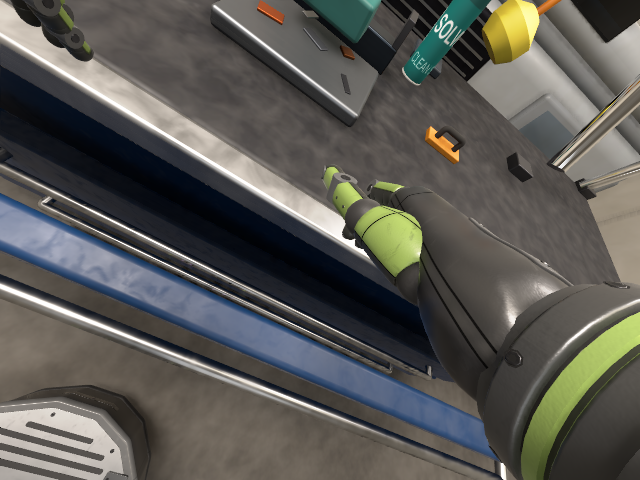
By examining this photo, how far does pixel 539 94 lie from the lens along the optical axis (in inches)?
72.03

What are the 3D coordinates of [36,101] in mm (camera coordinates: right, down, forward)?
(-677, -331, 539)

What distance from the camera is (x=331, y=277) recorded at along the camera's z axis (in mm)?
782

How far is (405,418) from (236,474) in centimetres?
80.9

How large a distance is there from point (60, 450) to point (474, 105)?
5.009 ft

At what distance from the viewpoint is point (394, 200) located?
5.05 inches

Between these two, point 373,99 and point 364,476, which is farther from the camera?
point 364,476

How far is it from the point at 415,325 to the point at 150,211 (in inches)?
37.71

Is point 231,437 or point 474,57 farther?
point 474,57

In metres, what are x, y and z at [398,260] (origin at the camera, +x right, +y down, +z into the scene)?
(0.033, 0.009, 0.095)

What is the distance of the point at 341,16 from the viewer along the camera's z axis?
0.397 meters

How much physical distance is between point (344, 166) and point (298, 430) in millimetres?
1099

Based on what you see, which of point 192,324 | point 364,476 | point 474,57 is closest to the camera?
point 192,324

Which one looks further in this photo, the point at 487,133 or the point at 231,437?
the point at 231,437

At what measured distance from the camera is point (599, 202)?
2.517 m

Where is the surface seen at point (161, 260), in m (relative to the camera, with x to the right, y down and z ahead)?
(-0.584, 0.076, 0.831)

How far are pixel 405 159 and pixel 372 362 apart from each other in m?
0.937

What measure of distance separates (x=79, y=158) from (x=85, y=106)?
44.8 cm

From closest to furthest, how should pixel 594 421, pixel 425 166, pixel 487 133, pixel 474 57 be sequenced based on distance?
pixel 594 421, pixel 425 166, pixel 487 133, pixel 474 57

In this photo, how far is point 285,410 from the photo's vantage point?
0.958 m

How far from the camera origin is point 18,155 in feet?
1.905

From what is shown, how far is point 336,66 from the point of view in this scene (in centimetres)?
42.7

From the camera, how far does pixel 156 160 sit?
56.9cm
